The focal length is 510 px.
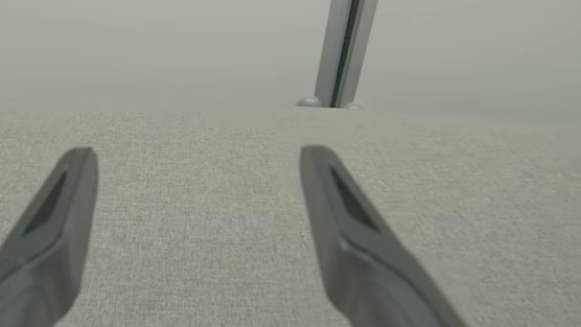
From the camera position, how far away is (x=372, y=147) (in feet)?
1.385

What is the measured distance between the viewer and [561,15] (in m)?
0.805

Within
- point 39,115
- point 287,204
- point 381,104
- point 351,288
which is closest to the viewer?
point 351,288

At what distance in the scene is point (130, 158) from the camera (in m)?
0.359

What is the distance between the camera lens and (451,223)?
342 millimetres

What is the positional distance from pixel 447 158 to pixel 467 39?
44.6 centimetres

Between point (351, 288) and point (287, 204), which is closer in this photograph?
point (351, 288)

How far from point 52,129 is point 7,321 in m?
0.357

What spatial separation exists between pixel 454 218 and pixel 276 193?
113 millimetres

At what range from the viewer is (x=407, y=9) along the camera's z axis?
30.28 inches

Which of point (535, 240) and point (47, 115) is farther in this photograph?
point (47, 115)

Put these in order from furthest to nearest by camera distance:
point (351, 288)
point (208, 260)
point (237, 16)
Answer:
point (237, 16)
point (208, 260)
point (351, 288)

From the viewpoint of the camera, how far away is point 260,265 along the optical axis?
11.05 inches

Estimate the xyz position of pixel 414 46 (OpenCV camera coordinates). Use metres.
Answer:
(0.186, -0.179, 0.802)

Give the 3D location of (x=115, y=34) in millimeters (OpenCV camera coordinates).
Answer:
(-261, -193, 729)

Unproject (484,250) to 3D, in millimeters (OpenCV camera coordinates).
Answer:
(112, 50, 322)

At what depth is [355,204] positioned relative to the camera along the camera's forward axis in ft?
0.303

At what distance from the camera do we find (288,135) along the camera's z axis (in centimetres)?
42.4

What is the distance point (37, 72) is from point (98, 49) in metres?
0.107

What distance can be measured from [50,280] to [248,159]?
11.98 inches

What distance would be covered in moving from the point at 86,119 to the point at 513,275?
1.054ft

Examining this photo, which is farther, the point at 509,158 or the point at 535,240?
the point at 509,158

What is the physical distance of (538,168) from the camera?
1.412 feet
